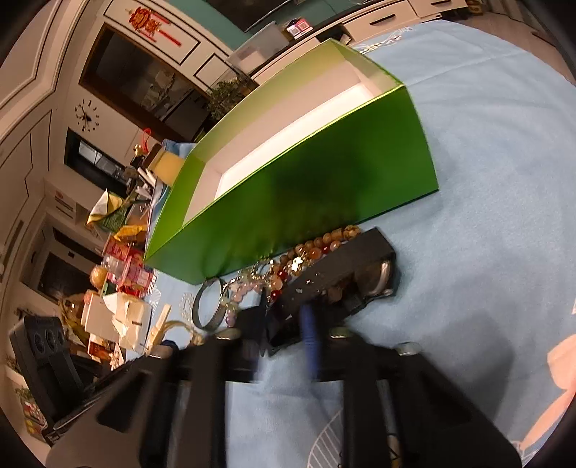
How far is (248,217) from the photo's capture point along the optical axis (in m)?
0.140

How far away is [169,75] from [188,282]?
4156 mm

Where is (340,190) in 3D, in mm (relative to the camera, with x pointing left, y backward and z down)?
(-31, -118, -24)

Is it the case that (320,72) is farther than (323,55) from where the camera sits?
Yes

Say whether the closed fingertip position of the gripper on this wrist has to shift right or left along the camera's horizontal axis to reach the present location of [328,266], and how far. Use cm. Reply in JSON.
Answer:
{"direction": "right", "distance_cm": 2.0}

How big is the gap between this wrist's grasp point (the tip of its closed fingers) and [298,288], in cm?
2.5

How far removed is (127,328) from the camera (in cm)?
28.0

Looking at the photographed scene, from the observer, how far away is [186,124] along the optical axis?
9.020 ft

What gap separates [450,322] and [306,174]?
0.344 ft

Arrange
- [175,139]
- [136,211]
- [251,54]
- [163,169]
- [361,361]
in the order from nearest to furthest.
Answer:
1. [361,361]
2. [163,169]
3. [136,211]
4. [251,54]
5. [175,139]

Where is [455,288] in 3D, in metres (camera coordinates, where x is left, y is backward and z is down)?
(-0.085, -0.083, 0.027)

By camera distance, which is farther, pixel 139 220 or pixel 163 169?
pixel 139 220

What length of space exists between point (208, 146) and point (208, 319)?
0.828 feet

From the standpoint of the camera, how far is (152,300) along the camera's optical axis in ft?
1.117

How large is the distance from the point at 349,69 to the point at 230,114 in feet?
0.557

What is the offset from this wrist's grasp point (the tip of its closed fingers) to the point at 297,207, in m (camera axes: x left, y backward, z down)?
(-0.007, -0.002, -0.053)

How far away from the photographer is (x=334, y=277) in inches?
3.89

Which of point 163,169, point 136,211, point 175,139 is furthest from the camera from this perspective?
point 175,139

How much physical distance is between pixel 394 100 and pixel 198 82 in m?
2.271

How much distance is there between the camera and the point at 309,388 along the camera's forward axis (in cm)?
10.8

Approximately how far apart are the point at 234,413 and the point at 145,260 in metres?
0.175

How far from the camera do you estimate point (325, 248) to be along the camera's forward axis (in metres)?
0.145

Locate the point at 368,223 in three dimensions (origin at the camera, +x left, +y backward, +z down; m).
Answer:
(-0.055, -0.138, -0.007)

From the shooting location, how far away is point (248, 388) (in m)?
0.134

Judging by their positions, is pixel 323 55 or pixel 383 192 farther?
pixel 323 55

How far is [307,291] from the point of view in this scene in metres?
0.103

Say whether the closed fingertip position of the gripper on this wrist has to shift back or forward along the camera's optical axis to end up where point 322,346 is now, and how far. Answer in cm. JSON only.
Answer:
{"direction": "back", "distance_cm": 5.7}
